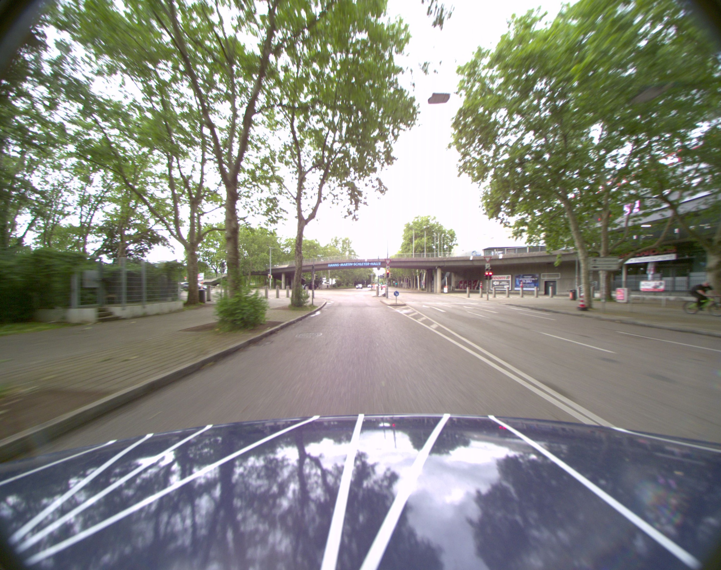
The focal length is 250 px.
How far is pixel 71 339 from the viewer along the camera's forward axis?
777cm

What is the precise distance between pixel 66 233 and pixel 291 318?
4240 centimetres

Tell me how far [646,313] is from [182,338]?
23.6m

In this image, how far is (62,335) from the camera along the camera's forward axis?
8216 millimetres

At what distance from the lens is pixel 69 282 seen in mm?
9588

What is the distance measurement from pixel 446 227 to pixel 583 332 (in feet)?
203

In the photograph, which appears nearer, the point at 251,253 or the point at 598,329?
the point at 598,329

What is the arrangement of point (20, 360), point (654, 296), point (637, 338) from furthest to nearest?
point (654, 296), point (637, 338), point (20, 360)

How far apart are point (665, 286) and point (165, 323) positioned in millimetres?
38040

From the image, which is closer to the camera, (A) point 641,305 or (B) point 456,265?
(A) point 641,305

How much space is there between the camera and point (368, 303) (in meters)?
24.7

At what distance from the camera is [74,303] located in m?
9.69

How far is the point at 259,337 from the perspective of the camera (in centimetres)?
828

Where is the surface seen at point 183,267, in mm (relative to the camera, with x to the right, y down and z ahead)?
(-9735, -1098, 13808)

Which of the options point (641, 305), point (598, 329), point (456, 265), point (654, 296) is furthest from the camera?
point (456, 265)

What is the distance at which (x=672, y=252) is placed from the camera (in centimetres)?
2369

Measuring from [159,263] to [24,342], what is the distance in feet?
19.4

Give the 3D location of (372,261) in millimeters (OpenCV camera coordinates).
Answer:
(2193, -5399, 52257)

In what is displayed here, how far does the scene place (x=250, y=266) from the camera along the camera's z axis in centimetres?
5926

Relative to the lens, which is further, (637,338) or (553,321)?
(553,321)

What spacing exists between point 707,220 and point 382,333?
1029 inches

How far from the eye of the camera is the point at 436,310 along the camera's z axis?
1775 cm

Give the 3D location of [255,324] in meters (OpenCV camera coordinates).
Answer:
(-3.83, 1.32, 9.09)
